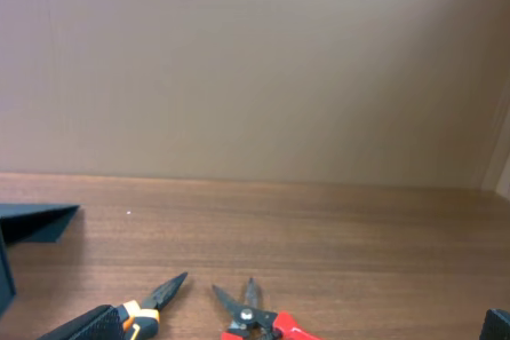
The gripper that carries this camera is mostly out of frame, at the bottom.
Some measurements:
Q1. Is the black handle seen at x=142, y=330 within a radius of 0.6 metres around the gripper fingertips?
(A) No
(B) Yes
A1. B

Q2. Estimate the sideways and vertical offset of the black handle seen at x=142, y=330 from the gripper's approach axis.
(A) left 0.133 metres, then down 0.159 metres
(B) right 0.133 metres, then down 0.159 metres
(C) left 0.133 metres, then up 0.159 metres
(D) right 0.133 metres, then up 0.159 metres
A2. A

